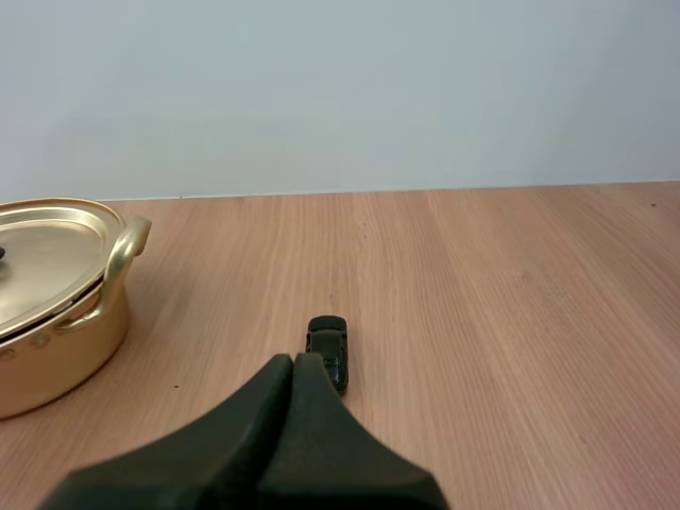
How far is the car at (328,340) from me, looking through this camera, in cm? Roughly is fine.
27 cm
How distant is the table at (510,340) from the car at (328,340), in cm? Roughly is fine.
13 cm
Need the camera-distance difference: the surface at (242,156) minus the surface at (599,417). Use cm. Roughly is fine.
22 cm
What's the spatial distance between the surface at (599,417) and the surface at (235,69), in cm? Roughly is fine.
41 cm
What's the straight distance from the surface at (29,130) over to the surface at (540,415), in cm? Roughly is fine.
54 cm
From the camera, how far is the surface at (429,371), in cm? Roughly is fine.
27 cm
